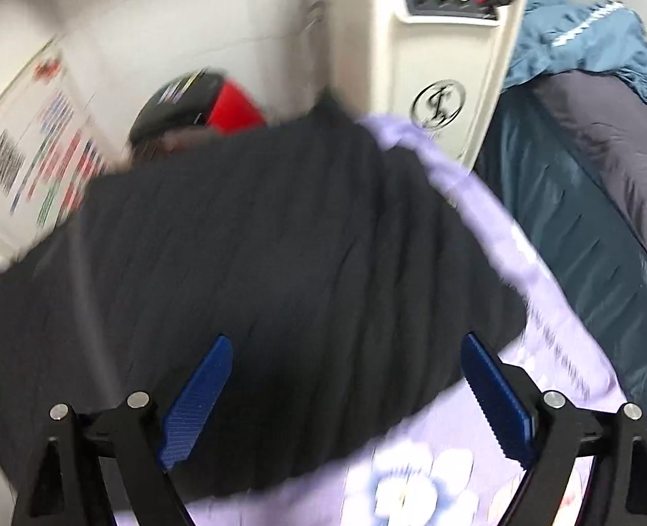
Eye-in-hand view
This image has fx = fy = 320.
| the surface at x=279, y=249 / the surface at x=478, y=23 distance (cm) | 58.6 |
| beige machine position in the image | x=427, y=33 |
